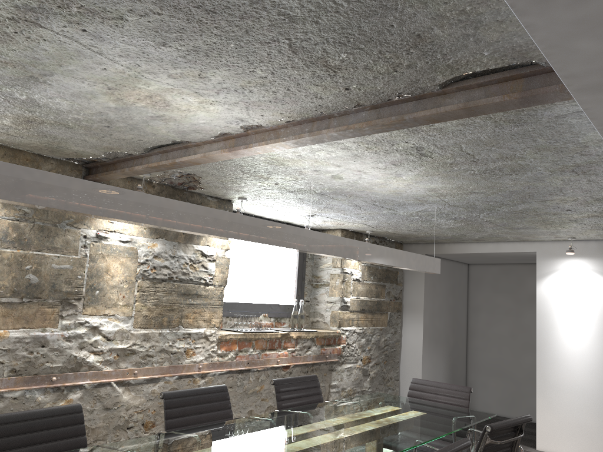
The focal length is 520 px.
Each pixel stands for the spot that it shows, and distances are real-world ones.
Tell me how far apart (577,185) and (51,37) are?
2.85 m

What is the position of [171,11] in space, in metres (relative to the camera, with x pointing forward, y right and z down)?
(1.44, -0.36, -0.59)

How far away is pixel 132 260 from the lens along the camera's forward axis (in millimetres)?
3597

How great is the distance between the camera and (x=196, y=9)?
142 centimetres

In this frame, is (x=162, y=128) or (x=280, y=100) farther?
(x=162, y=128)

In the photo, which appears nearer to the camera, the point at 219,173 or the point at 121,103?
the point at 121,103

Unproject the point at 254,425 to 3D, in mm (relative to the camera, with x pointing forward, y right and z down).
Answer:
(2758, -247, 1056)

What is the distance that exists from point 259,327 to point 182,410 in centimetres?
179

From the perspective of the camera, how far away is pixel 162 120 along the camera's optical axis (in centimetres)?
237

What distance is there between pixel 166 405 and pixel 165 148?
1.40 metres

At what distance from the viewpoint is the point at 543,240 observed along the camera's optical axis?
554 cm

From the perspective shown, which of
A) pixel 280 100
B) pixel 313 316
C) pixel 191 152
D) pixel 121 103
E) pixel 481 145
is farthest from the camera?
pixel 313 316

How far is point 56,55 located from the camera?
1758 millimetres

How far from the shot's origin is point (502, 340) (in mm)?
7010

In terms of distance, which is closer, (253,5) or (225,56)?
(253,5)

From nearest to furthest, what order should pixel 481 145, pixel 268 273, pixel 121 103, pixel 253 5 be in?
1. pixel 253 5
2. pixel 121 103
3. pixel 481 145
4. pixel 268 273

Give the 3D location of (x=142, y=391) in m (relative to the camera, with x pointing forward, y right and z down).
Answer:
(3.63, -1.10, 1.15)

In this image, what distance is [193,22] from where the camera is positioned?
1.49 meters

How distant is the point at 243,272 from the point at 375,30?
3.70m

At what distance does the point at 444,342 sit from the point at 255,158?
477cm

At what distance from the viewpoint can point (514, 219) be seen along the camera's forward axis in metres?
4.39

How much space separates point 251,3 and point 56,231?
2.37m

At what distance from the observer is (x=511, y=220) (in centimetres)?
442
